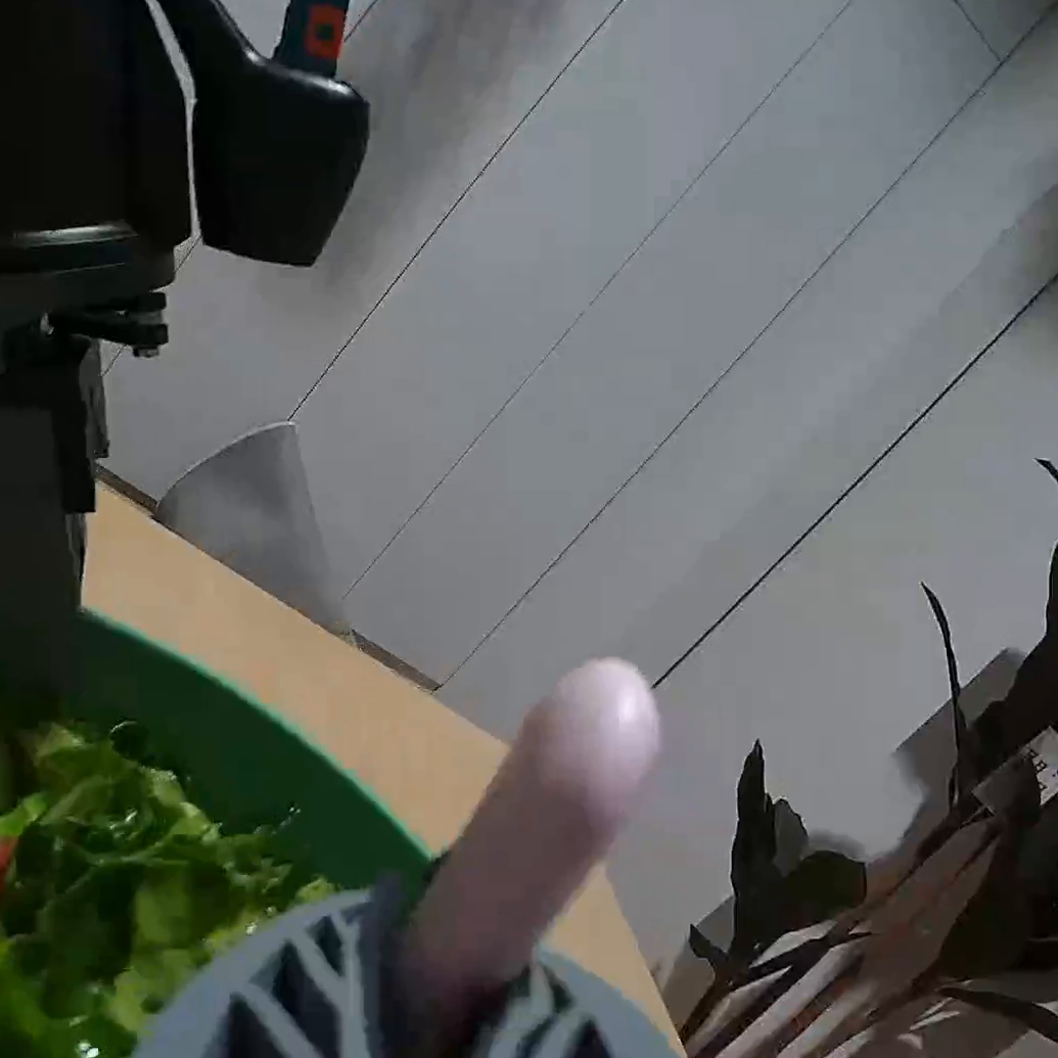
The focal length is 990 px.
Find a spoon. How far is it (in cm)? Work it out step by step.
Pixel: (547, 827)
Opposite edges: (457, 834), (561, 914)
Size in pixels = sqrt((561 - 457)^2 + (914 - 834)^2) = 131 px
Actual size ≈ 1.3 cm
Distance from the camera = focal length * actual size / size in pixels = 990 * 1.3 / 131 = 9.8 cm
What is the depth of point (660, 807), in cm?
217.0
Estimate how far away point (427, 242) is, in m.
2.208
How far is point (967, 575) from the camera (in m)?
1.843
